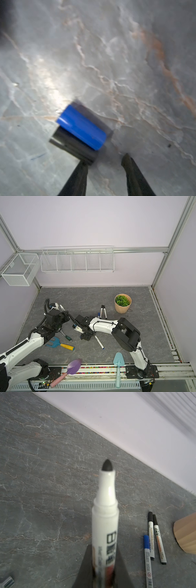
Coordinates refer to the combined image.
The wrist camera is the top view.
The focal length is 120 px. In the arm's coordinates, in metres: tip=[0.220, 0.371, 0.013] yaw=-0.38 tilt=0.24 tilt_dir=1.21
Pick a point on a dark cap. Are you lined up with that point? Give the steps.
Dark cap: pixel (71, 145)
Where the gripper would land: (105, 162)
Error right in the image ≈ -0.023 m
Error up in the image ≈ 0.023 m
Image right, in the arm's axes = (cos(yaw), sin(yaw)) = (cos(-0.38), sin(-0.38)) = (0.929, -0.371)
Image up, in the arm's axes = (-sin(yaw), cos(yaw)) = (0.371, 0.929)
Move = error right × image right + error up × image up = -0.023 × (0.929, -0.371) + 0.023 × (0.371, 0.929) = (-0.013, 0.030) m
New position = tip + move = (0.220, 0.371) + (-0.013, 0.030) = (0.207, 0.401) m
Distance to move = √((-0.013)² + 0.030²) = 0.033 m
Lined up (within 0.02 m)? 0.033 ≥ 0.02, so no
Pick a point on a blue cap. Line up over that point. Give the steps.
Blue cap: pixel (82, 129)
Where the gripper would land: (105, 162)
Error right in the image ≈ -0.016 m
Error up in the image ≈ 0.034 m
Image right, in the arm's axes = (cos(yaw), sin(yaw)) = (cos(-0.38), sin(-0.38)) = (0.929, -0.371)
Image up, in the arm's axes = (-sin(yaw), cos(yaw)) = (0.371, 0.929)
Move = error right × image right + error up × image up = -0.016 × (0.929, -0.371) + 0.034 × (0.371, 0.929) = (-0.002, 0.038) m
New position = tip + move = (0.220, 0.371) + (-0.002, 0.038) = (0.218, 0.409) m
Distance to move = √((-0.002)² + 0.038²) = 0.038 m
Lined up already (within 0.02 m)? 0.038 ≥ 0.02, so no
